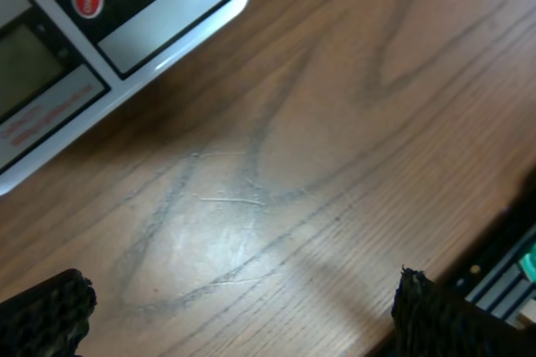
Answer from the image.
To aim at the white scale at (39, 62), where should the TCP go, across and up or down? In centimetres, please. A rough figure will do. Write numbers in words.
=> Left eight centimetres; up six centimetres.
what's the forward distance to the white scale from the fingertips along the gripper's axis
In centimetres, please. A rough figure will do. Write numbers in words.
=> Six centimetres.
